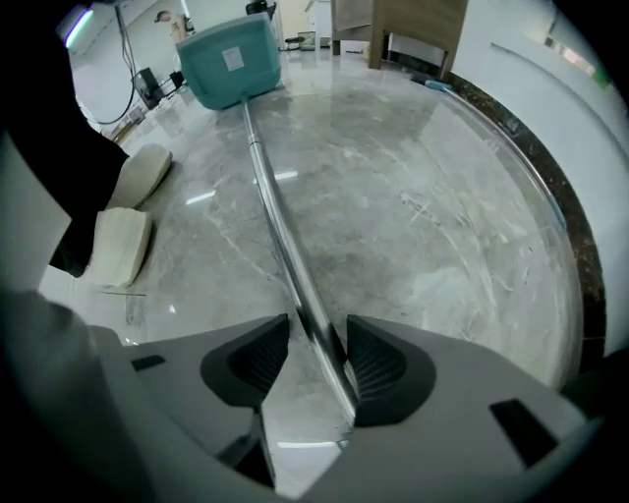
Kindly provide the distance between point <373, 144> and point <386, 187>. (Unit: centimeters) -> approximately 8.0 centimeters
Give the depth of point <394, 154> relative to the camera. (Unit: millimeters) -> approximately 166 millimeters
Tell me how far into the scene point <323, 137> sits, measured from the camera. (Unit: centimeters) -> approximately 18.3 centimeters
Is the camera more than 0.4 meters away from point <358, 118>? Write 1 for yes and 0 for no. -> 0
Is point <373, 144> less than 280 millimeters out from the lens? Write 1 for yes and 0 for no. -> 1
